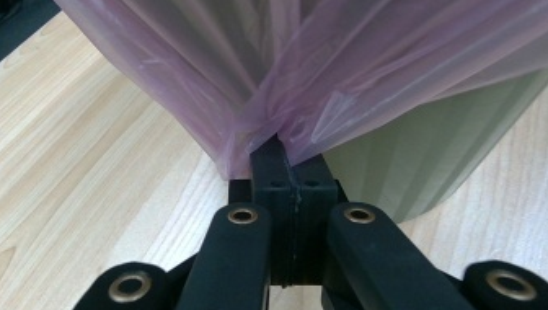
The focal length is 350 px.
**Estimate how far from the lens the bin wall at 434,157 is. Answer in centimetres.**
Around 13.8 centimetres.

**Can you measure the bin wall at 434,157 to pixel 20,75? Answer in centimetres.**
33.8 centimetres or so.

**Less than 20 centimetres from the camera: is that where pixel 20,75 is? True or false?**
False.

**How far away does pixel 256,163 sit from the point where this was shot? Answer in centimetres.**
Looks like 9.5 centimetres.

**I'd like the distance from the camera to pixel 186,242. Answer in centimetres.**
Depth: 18.9 centimetres.

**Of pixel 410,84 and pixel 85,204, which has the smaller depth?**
pixel 410,84

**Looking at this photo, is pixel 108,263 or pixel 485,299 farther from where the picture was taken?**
Pixel 108,263 is farther.

